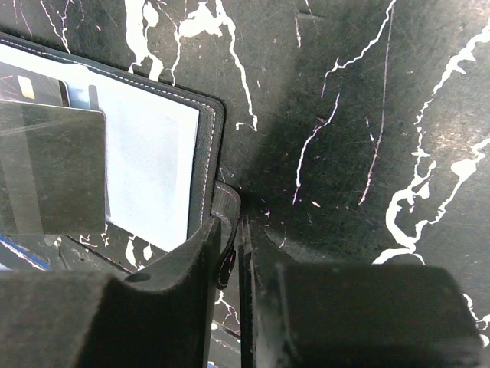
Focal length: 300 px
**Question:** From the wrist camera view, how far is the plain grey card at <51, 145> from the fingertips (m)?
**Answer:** That's about 0.111 m.

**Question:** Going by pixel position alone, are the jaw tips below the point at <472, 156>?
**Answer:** Yes.

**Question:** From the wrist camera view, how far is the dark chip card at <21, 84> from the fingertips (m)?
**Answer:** That's about 0.139 m.

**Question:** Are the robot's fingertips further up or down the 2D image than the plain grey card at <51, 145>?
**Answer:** The robot's fingertips are further down in the 2D image.

